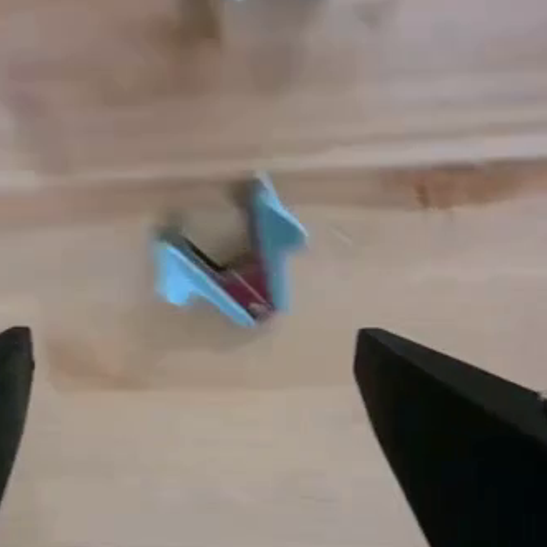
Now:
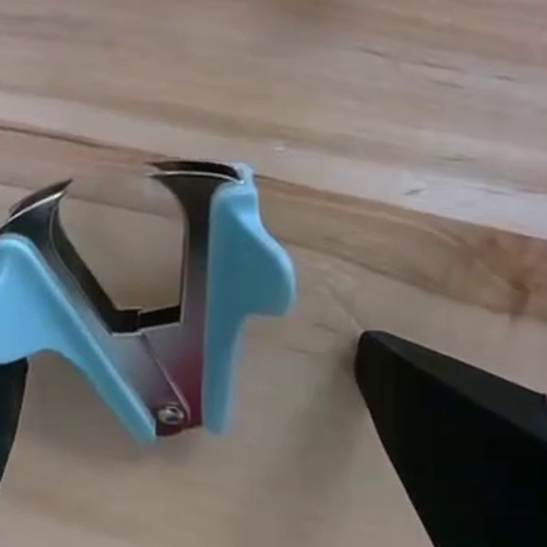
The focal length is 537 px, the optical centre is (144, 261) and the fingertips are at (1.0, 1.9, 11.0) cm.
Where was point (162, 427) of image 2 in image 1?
[255, 317]
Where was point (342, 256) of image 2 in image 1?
[324, 202]
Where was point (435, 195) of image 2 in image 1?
[363, 156]
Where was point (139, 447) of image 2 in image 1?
[242, 327]
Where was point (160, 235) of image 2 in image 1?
[225, 219]
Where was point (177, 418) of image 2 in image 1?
[262, 310]
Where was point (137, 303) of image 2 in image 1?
[225, 258]
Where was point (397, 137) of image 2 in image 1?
[337, 132]
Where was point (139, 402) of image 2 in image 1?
[241, 308]
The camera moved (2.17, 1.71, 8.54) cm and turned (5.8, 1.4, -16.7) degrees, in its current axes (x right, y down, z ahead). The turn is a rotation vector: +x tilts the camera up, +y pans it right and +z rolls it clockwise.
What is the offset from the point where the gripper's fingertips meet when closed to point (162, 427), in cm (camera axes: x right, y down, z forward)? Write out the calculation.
Match in image 1: (255, 317)
Lens distortion: small
Without the rotation = (255, 317) rotated by (-5.8, -1.4, 16.7) degrees = (215, 400)
Parallax in x = 215 - 162 = 53 px
Pixels from centre = 215 - 144 = 71 px
Depth = (focal length × move right - pixels from centre × move ahead) / parallax = (537 × 2.17 - 71 × 8.54) / 53 = (1165.29 - 606.34) / 53 = 558.95 / 53 = 10.5 cm
Right of the camera = (x - centre x) × depth / focal length = (162 - 144) × 10.5 / 537 = 0.4 cm
Down from the camera = (y - centre y) × depth / focal length = (427 - 261) × 10.5 / 537 = 3.2 cm
Offset = (right, down, depth) - fingertips = (0.4, 3.2, 10.5) - (1.0, 1.9, 11.0) = (-0.6, 1.3, -0.5) cm
Between the fingers? maybe
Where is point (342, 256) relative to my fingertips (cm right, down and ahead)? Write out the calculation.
Match in image 1: (324, 202)
Lens distortion: small
Without the rotation = (324, 202) rotated by (-5.8, -1.4, 16.7) degrees = (311, 308)
Parallax in y = 308 - 256 = 52 px
Pixels from centre = 308 - 261 = 47 px
Depth = (focal length × move down - pixels from centre × move ahead) / parallax = (537 × 1.71 - 47 × 8.54) / 52 = (918.27 - 401.38) / 52 = 516.89 / 52 = 9.9 cm
Right of the camera = (x - centre x) × depth / focal length = (342 - 144) × 9.9 / 537 = 3.7 cm
Down from the camera = (y - centre y) × depth / focal length = (256 - 261) × 9.9 / 537 = -0.1 cm
Offset = (right, down, depth) - fingertips = (3.7, -0.1, 9.9) - (1.0, 1.9, 11.0) = (2.7, -2.0, -1.1) cm
Between the fingers? no
